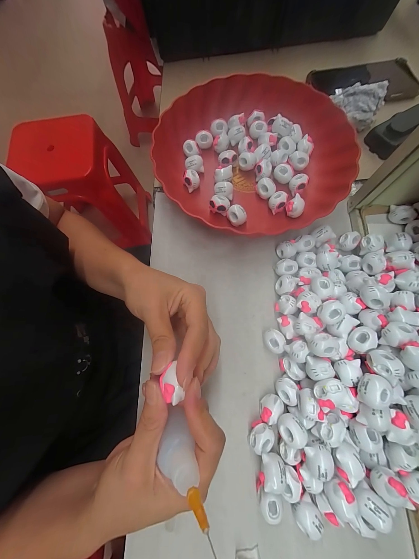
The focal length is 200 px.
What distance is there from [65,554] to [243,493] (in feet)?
0.47

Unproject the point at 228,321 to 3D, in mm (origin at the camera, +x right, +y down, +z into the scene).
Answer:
(22, 49, 236)

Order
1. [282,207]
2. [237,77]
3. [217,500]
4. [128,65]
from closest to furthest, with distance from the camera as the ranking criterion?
1. [217,500]
2. [282,207]
3. [237,77]
4. [128,65]

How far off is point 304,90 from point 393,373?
0.36 meters

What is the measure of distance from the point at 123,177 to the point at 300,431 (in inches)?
47.01

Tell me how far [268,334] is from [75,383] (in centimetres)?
21.9

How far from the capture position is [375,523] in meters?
0.15

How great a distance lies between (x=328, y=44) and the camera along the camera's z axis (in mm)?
377

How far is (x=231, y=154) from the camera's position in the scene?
0.28 m

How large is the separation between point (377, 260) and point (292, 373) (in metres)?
0.15

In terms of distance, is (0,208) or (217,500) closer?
(0,208)

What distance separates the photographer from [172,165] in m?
0.28

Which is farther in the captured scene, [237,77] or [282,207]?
[237,77]

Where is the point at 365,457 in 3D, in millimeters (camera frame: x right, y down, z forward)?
(139, 158, 180)

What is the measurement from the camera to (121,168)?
0.97 meters

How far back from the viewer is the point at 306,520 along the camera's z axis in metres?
0.17

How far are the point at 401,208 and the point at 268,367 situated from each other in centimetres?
24.0

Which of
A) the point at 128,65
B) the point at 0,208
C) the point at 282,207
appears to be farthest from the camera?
the point at 128,65

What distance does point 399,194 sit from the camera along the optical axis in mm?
231

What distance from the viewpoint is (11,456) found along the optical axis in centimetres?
17.3

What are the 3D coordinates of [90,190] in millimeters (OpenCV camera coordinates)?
(-384, -287, 655)

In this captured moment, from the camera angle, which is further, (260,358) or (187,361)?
(260,358)

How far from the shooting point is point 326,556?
0.580 ft
